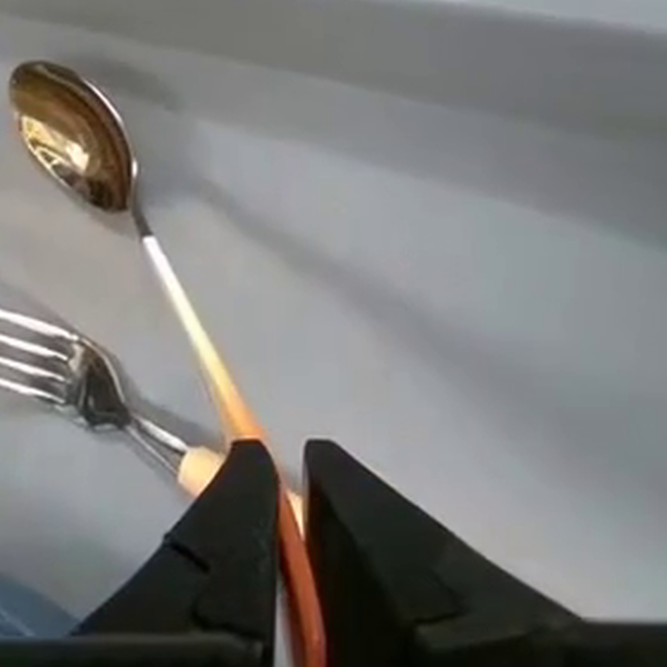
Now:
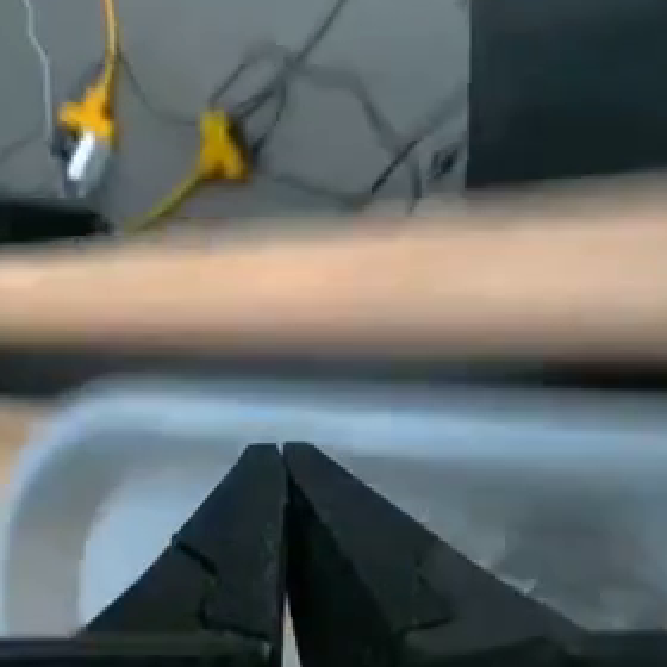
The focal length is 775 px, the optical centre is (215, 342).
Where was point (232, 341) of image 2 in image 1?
out of view
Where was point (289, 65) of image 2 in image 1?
out of view
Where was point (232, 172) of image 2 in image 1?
out of view
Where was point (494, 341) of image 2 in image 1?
out of view
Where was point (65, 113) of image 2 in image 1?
out of view
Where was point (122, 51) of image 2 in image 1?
out of view
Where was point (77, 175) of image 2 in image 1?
out of view
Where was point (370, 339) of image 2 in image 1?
out of view
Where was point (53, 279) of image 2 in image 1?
out of view
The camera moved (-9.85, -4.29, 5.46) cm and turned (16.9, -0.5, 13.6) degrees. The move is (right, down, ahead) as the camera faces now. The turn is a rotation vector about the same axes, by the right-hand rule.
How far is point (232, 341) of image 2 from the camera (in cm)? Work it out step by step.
In image 1: out of view, so can't triangulate
Depth ≈ 17.8 cm
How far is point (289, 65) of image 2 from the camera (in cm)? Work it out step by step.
In image 1: out of view, so can't triangulate
Depth ≈ 114.3 cm
